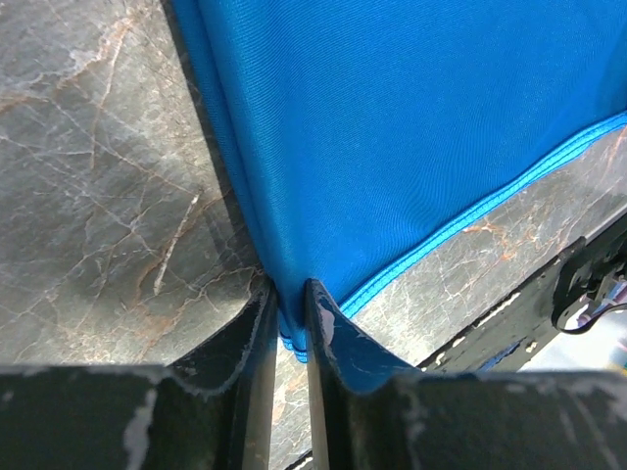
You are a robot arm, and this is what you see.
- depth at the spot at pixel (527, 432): 3.1cm
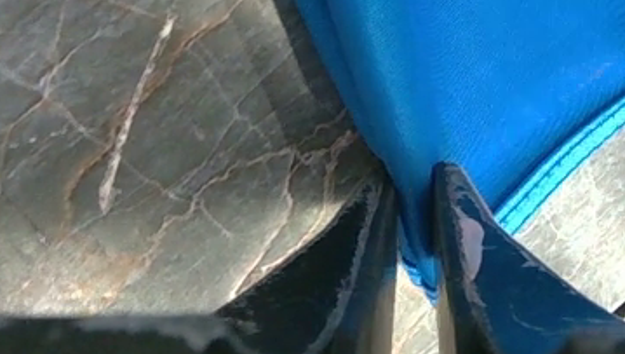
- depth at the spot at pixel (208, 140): 12.7cm
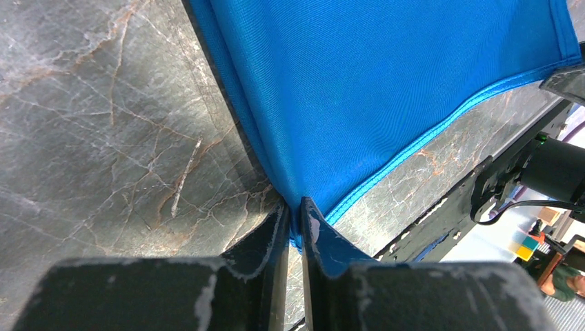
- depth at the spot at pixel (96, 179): 9.4cm
